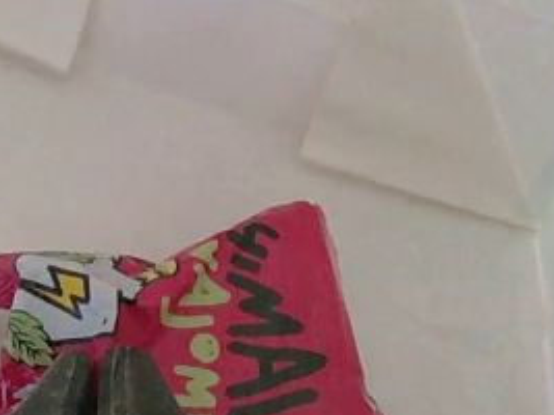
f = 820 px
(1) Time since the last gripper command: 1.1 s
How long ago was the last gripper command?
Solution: 1.1 s
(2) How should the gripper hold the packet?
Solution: Gently, without crushing it
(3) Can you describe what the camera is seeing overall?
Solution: A pinkish-red packet with black and pale green lettering and cartoon drawings lies on a whitish surface. Flat, pale pieces with straight edges are near the top of the view. Dark gripper tips show at the bottom left.
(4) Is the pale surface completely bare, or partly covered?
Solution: Partly covered
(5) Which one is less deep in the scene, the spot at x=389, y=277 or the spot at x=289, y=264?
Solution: The spot at x=289, y=264
